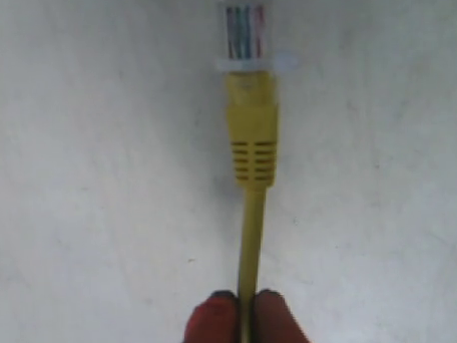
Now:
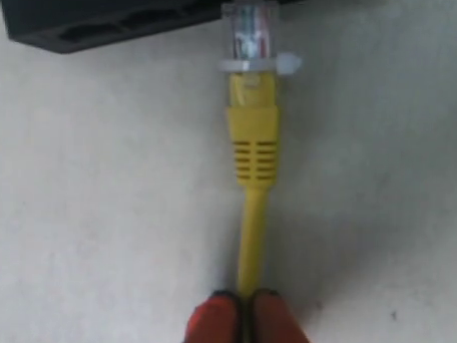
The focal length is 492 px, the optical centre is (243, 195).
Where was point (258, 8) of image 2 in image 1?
moved
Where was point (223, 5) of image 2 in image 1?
moved
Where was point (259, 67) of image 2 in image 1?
moved
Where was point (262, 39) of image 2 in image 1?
moved
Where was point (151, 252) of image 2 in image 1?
[323, 112]
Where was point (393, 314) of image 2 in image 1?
out of view
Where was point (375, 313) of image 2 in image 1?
out of view
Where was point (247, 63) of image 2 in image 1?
moved
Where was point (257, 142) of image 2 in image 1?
moved
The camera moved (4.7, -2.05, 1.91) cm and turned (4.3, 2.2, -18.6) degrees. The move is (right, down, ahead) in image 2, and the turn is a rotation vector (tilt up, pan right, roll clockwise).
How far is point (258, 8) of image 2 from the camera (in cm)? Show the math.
Same point in image 1: it moved, so can't triangulate
Depth ≈ 10.0 cm
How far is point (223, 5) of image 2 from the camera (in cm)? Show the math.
Same point in image 1: it moved, so can't triangulate
Depth ≈ 10.2 cm
